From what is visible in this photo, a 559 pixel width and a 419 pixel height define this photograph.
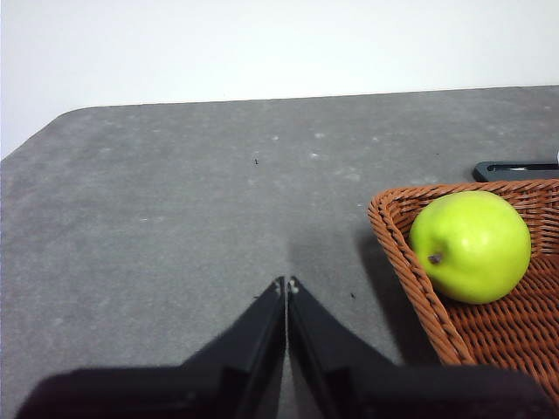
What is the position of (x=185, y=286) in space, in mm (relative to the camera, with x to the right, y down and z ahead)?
(-79, 60, 311)

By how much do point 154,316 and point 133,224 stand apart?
13.0cm

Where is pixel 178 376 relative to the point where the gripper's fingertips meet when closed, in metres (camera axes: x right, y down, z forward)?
(-0.015, -0.004, -0.077)

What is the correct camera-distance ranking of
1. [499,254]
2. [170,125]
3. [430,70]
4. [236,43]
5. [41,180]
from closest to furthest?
[499,254]
[41,180]
[170,125]
[236,43]
[430,70]

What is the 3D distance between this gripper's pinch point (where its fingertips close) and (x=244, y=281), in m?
0.188

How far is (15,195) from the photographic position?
44.1 centimetres

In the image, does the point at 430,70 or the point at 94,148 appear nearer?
the point at 94,148

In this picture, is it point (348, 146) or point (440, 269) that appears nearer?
point (440, 269)

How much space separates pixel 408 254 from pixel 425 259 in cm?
2.1

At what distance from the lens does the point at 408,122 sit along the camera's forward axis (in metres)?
0.610

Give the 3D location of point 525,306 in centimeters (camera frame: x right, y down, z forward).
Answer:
(16.1, 6.5, 26.8)

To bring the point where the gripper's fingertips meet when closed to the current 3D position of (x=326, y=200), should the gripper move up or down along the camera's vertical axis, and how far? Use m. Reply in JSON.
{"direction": "up", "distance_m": 0.037}

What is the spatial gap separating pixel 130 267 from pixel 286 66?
1.624 ft

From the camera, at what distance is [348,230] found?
1.223 ft

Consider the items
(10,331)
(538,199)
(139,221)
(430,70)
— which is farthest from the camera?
(430,70)

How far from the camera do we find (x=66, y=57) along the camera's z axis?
2.170 ft

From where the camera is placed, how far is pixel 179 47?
66.9 cm

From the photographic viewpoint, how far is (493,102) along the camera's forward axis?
683mm

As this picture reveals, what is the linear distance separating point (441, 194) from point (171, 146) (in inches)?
14.98

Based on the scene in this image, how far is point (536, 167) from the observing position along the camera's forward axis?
0.468m

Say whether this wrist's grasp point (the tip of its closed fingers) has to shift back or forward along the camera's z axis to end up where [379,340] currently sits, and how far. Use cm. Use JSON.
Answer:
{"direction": "forward", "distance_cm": 13.1}

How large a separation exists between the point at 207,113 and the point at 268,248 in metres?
0.396

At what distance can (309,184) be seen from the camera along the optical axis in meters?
0.451

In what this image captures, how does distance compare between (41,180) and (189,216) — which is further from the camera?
(41,180)

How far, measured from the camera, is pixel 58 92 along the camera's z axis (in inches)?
27.13

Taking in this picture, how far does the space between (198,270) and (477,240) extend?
8.24 inches

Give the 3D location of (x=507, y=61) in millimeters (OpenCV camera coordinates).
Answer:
(409, -274, 735)
